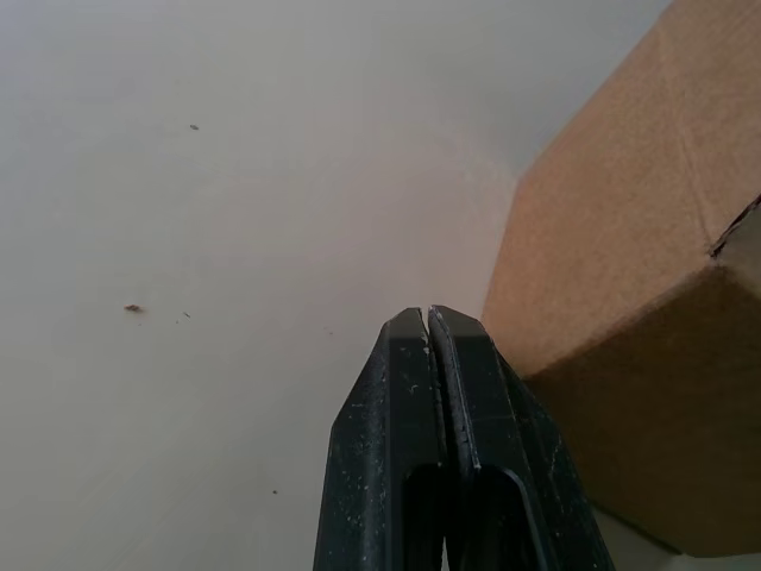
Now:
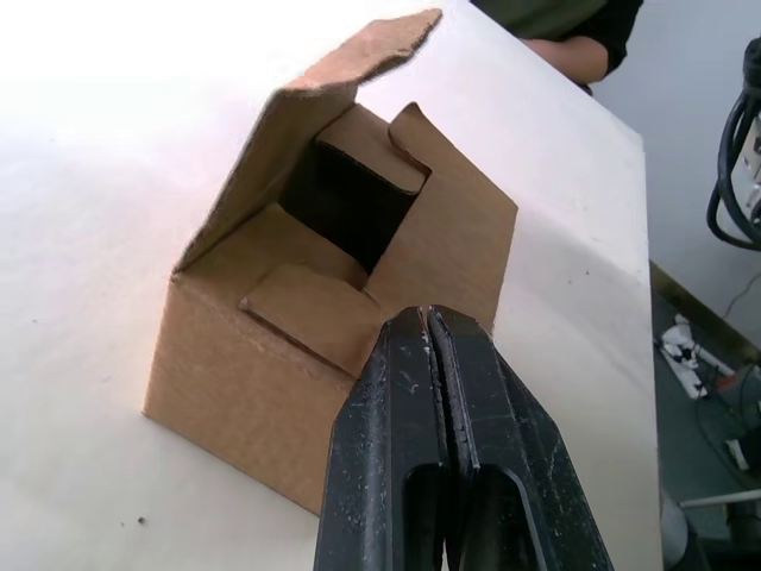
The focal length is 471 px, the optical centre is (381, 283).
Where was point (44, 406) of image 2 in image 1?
hidden
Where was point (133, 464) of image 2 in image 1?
hidden
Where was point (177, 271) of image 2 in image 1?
[722, 247]
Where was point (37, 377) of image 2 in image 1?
hidden
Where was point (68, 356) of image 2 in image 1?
hidden
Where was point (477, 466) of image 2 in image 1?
on the gripper
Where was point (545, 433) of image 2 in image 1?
on the gripper
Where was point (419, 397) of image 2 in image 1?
on the gripper
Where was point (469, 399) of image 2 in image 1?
on the gripper
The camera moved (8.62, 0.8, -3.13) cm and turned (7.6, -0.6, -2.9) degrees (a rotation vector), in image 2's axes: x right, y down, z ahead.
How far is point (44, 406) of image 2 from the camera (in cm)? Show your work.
Match in image 1: hidden, so can't triangulate
Depth by eye ≈ 11.5 cm
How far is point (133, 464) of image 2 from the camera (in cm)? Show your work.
Match in image 1: hidden, so can't triangulate
Depth by eye ≈ 11.5 cm
